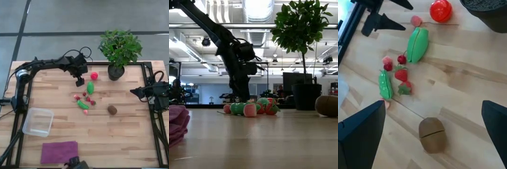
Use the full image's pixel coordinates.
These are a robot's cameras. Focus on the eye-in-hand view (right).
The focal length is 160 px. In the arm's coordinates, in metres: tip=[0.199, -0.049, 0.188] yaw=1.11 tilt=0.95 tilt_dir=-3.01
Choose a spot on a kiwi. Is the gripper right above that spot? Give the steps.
Kiwi: at (432, 133)
Spot straight below the gripper: (506, 127)
Offset right in the image ≈ -0.115 m
Offset up in the image ≈ -0.007 m
Image right, in the arm's axes = (cos(yaw), sin(yaw)) = (cos(1.11), sin(1.11)) = (0.445, 0.896)
Image up, in the arm's axes = (-sin(yaw), cos(yaw)) = (-0.896, 0.445)
Move = offset right * image right + offset up * image up = -0.115 * (0.445, 0.896) + (-0.007) * (-0.896, 0.445) = (-0.045, -0.106) m
Target = tip + move = (0.199, -0.049) + (-0.045, -0.106) = (0.154, -0.155) m
Length of the move = sqrt((-0.045)^2 + (-0.106)^2) = 0.115 m
Lined up (within 0.02 m)? 0.115 >= 0.02, so no
